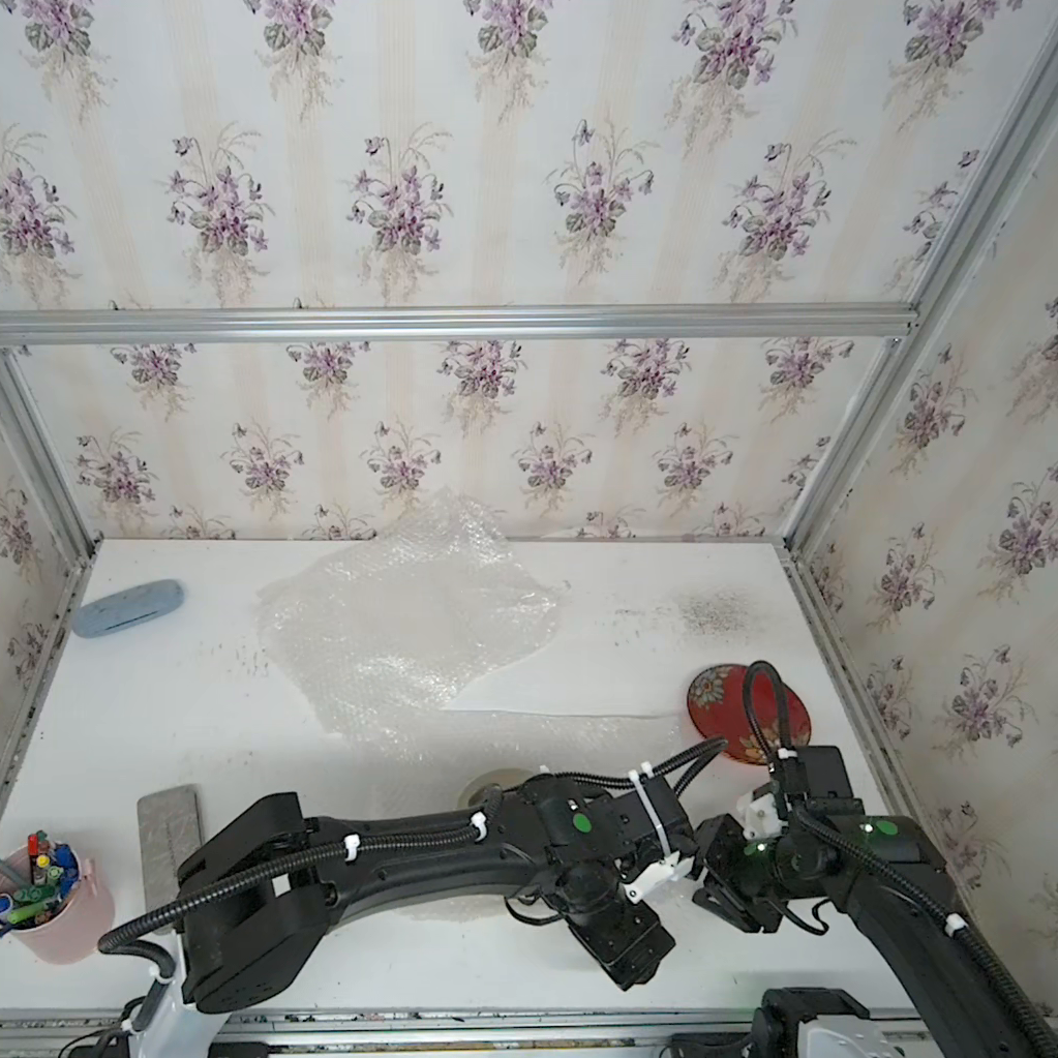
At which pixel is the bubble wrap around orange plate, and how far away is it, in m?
(439, 588), 1.145 m
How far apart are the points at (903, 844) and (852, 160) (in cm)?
74.7
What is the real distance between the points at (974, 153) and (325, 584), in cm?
94.0
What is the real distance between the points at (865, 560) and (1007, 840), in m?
0.428
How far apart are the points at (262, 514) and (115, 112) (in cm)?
55.9
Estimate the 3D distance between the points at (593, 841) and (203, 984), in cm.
28.5
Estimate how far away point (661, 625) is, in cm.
112.5
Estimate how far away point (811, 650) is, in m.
1.113
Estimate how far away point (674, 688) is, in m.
1.051
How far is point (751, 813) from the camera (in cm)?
78.4
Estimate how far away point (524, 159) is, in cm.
85.5
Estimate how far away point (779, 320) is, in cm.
95.6
